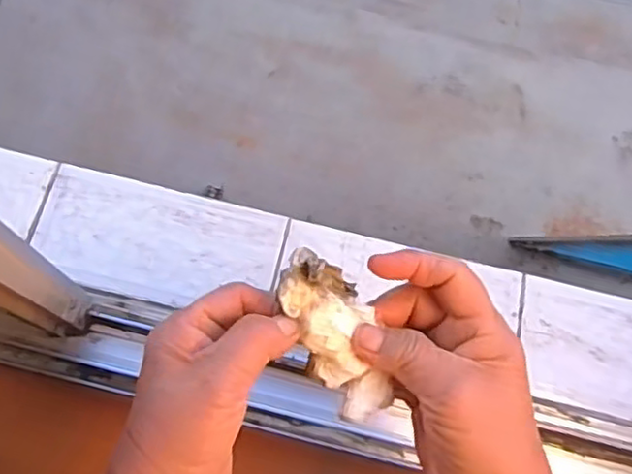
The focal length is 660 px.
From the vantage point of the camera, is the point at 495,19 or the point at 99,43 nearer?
the point at 99,43

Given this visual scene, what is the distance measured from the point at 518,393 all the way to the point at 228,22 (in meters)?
1.37

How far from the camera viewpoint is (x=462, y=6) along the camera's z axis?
1933 millimetres

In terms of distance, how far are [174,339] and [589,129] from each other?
5.073 ft

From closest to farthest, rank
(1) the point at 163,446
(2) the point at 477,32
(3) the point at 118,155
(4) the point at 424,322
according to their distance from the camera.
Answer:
(1) the point at 163,446, (4) the point at 424,322, (3) the point at 118,155, (2) the point at 477,32

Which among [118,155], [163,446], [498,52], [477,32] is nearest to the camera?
[163,446]

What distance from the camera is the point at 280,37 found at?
156.5 cm

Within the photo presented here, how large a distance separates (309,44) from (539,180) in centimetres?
63.2

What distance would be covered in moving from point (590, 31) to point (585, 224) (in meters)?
0.72

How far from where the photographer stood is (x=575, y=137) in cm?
162.6

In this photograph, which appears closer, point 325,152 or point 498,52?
point 325,152

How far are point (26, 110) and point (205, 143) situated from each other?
416mm

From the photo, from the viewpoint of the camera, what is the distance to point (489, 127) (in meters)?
1.57

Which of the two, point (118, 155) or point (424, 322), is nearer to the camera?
point (424, 322)

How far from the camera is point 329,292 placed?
1.100 ft

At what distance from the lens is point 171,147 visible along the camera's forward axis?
1.43 metres

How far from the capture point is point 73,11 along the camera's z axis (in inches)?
59.00

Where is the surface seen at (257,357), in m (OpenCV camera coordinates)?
(-0.028, 0.057, 0.308)

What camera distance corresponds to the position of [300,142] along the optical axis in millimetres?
1469

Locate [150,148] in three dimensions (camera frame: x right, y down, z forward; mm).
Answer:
(-366, -195, 1426)

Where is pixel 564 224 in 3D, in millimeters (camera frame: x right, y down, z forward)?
(572, -29, 1564)

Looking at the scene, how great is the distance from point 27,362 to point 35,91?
45.65 inches

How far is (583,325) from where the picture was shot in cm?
54.9
